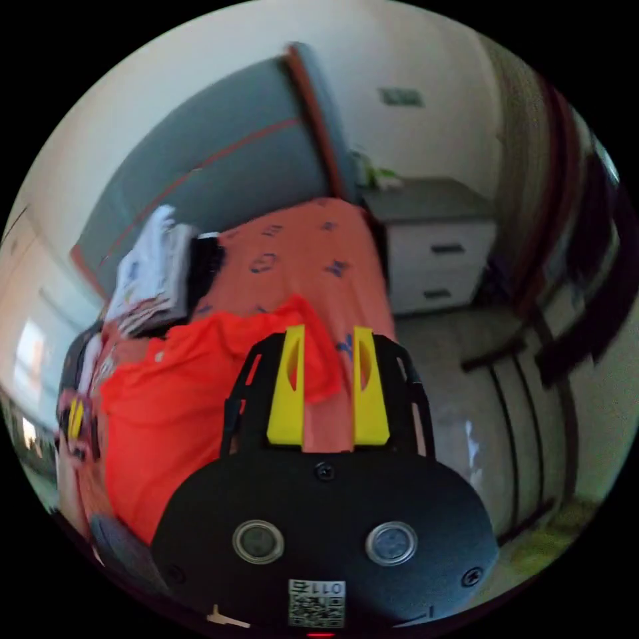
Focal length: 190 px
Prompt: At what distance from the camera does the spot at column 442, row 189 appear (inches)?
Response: around 20.4 in

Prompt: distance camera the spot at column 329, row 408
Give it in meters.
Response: around 0.205 m

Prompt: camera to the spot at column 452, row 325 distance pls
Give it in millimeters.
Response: around 760 mm

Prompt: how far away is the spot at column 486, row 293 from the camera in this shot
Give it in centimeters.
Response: around 66.2 cm

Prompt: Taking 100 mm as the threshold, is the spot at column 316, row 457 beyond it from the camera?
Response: no

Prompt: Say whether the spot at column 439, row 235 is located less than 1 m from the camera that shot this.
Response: yes

